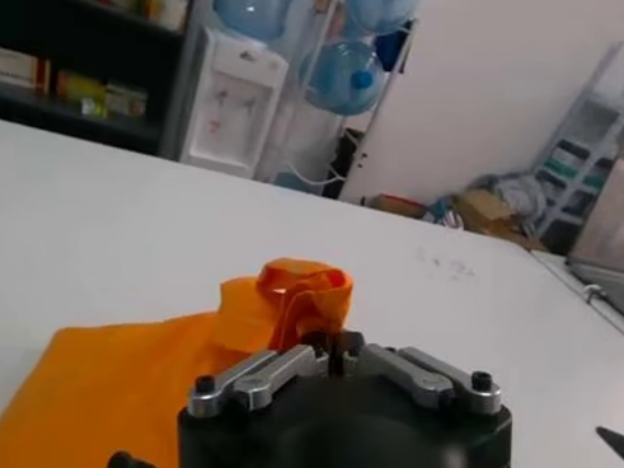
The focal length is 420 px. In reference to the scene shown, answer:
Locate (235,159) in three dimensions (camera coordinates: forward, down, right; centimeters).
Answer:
(166.6, -29.6, -30.5)

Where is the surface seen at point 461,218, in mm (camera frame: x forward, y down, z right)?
(2395, -91, 858)

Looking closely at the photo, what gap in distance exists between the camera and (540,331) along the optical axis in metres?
0.614

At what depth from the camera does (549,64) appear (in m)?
2.223

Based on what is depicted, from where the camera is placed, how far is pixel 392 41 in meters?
1.614

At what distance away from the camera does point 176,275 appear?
1.374 feet

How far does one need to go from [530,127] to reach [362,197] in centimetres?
106.6

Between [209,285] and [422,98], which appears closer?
[209,285]

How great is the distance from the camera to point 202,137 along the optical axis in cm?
157.3

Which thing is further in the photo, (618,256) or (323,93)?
(323,93)

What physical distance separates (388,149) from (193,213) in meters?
1.853

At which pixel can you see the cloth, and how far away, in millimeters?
[115, 380], 276 millimeters

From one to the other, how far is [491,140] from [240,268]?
2298 mm

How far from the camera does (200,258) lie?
0.456 m

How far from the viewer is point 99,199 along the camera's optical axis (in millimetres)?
483

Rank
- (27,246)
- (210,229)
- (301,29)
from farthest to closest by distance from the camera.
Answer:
(301,29), (210,229), (27,246)

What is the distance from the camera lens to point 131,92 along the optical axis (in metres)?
1.644

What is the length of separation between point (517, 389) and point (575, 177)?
232.3 cm
